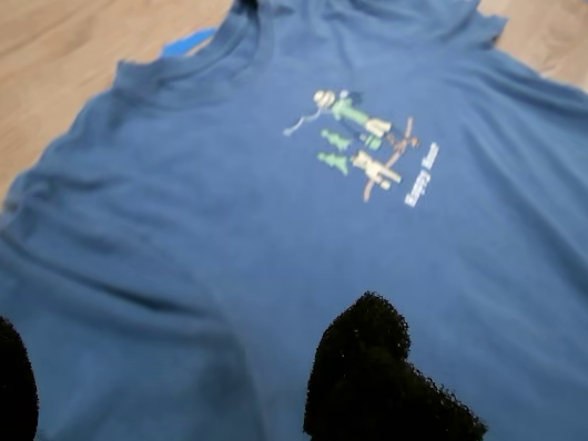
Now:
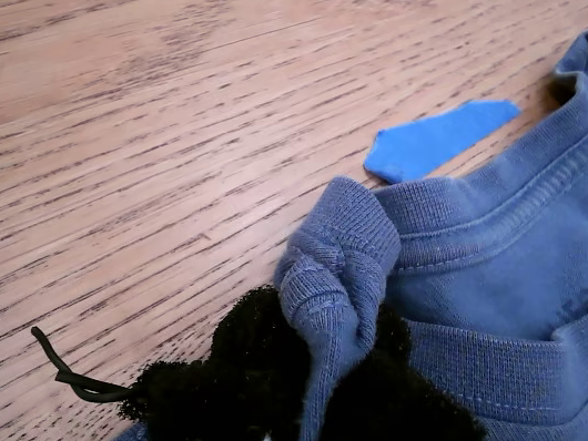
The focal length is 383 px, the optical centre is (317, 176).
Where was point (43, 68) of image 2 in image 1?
[37, 52]
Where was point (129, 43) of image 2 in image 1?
[63, 39]
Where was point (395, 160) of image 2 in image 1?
[171, 54]
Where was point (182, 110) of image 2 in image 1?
[90, 54]
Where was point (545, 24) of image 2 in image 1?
out of view
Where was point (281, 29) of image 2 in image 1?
[118, 21]
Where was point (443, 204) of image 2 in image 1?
[181, 58]
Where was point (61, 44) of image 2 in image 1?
[39, 44]
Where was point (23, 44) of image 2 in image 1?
[26, 47]
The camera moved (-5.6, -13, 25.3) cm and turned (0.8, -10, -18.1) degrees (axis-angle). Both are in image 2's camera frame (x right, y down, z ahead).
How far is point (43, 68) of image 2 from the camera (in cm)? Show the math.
Match in image 1: (37, 52)
Lens distortion: small
Without the rotation = (37, 52) rotated by (-0.8, 10, 18.1) degrees = (173, 6)
Parallax in x = 173 − 43 = 130 px
Pixels from centre = 173 − 317 = -144 px
Depth = (focal length × move right − pixels from centre × move ahead) / parallax = (383 × (-5.6) − (-144) × 25.3) / 130 = (-2144.8 − (-3643.2)) / 130 = 1498.4 / 130 = 11.5 cm
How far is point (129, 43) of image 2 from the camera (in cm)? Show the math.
Match in image 1: (63, 39)
Lens distortion: small
Without the rotation = (63, 39) rotated by (-0.8, 10, 18.1) degrees = (198, 0)
Parallax in x = 198 − 129 = 69 px
Pixels from centre = 198 − 317 = -119 px
Depth = (focal length × move right − pixels from centre × move ahead) / parallax = (383 × (-5.6) − (-119) × 25.3) / 69 = (-2144.8 − (-3010.7)) / 69 = 865.9 / 69 = 12.5 cm
